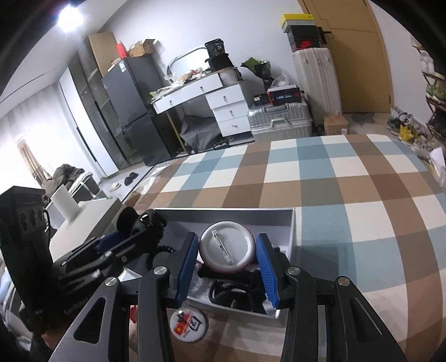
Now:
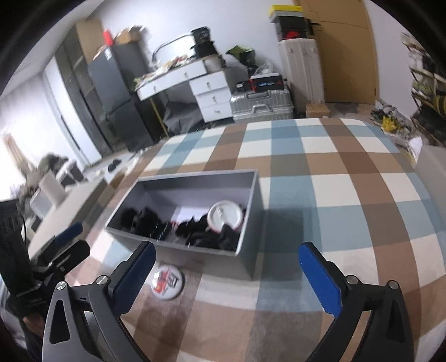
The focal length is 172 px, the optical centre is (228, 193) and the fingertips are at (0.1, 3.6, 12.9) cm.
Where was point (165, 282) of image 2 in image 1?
[186, 325]
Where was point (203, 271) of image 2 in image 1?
[229, 317]
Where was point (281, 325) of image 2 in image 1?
out of view
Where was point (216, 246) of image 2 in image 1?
[246, 294]
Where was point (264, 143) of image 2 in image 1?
[291, 165]
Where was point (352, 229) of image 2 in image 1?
[387, 265]
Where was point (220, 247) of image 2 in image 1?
[250, 296]
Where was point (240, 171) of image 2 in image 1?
[278, 208]
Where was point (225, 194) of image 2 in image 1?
[257, 231]
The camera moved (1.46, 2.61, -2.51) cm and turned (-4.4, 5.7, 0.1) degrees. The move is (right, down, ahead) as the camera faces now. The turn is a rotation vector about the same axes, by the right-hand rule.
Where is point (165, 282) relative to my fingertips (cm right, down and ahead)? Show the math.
Match in image 1: (186, 325)
Lens distortion: too large to triangulate
Estimated depth ≈ 17.0 cm
Right of the camera ≈ -7.2 cm
Down from the camera ≈ 10.3 cm
Offset = (right, down, depth) − fingertips = (-7.2, 10.3, 17.0) − (0.1, 3.6, 12.9) = (-7.3, 6.7, 4.1) cm
Between the fingers? no
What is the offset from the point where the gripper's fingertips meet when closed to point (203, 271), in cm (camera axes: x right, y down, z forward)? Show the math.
Match in image 1: (229, 317)
Lens distortion: too large to triangulate
Estimated depth ≈ 17.0 cm
Right of the camera ≈ -2.7 cm
Down from the camera ≈ 8.4 cm
Offset = (right, down, depth) − fingertips = (-2.7, 8.4, 17.0) − (0.1, 3.6, 12.9) = (-2.8, 4.8, 4.1) cm
Between the fingers? no
